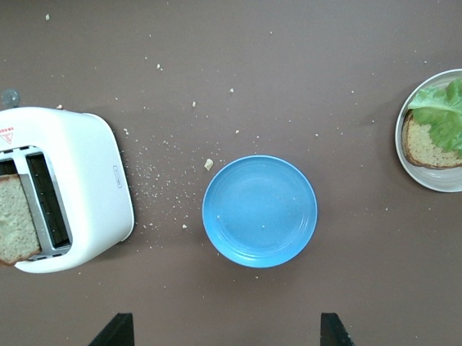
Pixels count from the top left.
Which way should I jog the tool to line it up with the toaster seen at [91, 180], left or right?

left

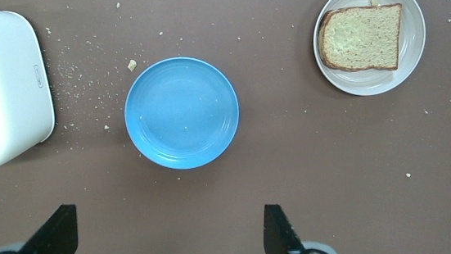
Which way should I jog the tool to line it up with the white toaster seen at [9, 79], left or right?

left

